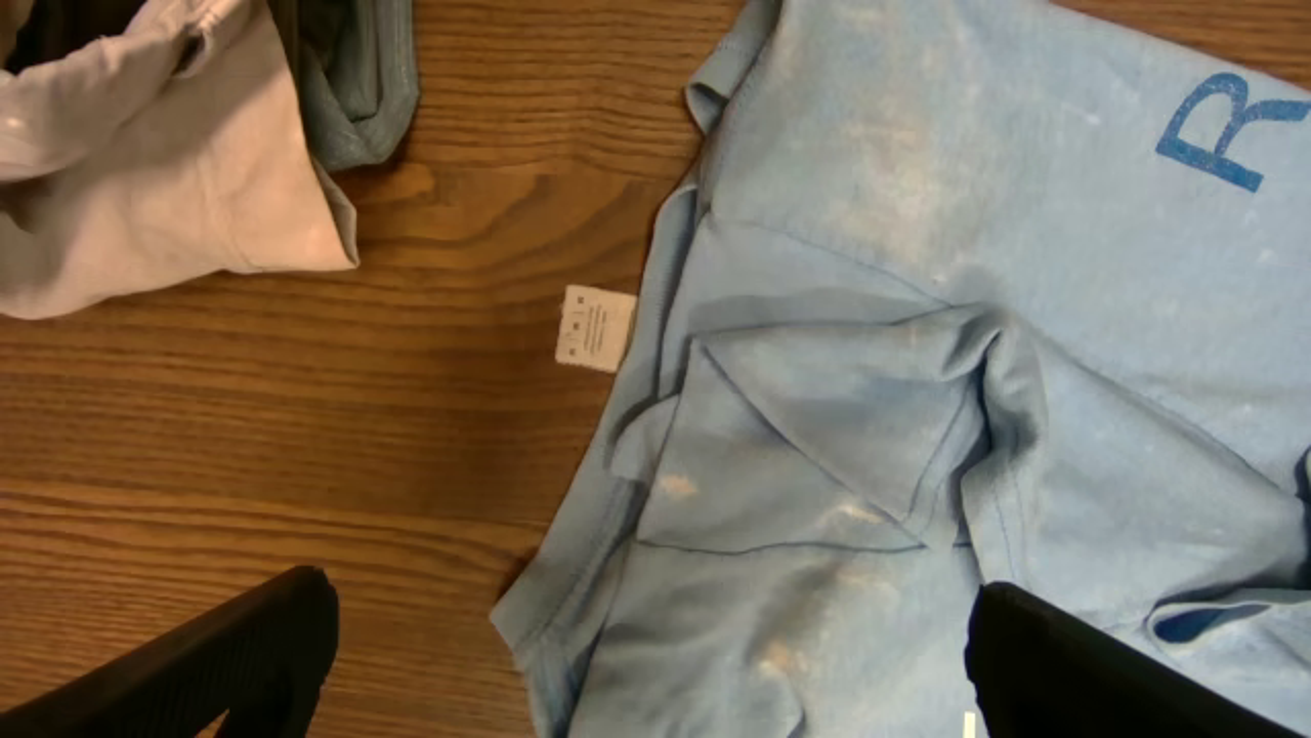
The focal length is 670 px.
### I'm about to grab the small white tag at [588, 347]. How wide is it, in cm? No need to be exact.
~2 centimeters

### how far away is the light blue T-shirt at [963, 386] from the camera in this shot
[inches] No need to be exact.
~8 inches

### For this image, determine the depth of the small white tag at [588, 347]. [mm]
~226 millimeters

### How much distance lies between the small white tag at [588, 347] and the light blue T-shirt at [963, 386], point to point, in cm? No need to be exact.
~12 centimeters

